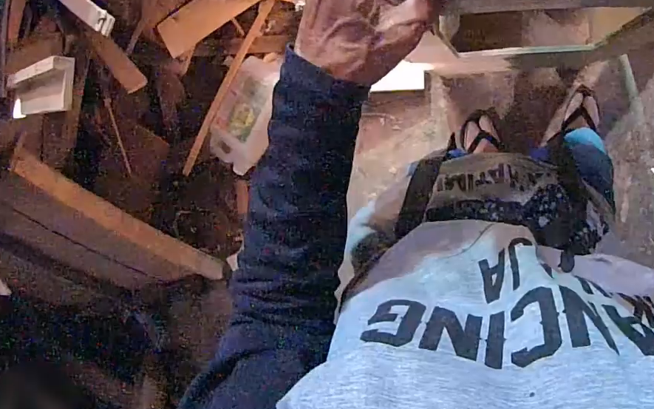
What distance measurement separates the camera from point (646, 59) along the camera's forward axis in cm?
96.1

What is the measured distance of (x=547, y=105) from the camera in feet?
3.62

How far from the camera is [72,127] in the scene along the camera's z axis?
142.7 centimetres

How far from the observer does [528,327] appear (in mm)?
229

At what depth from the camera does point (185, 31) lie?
1.22 meters

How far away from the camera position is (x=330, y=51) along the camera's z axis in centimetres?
25.5

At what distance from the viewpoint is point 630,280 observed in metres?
0.29

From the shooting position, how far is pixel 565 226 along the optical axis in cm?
36.4

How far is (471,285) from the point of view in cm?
29.8

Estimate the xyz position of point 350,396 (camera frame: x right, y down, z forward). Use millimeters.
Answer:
(7, 93, 206)
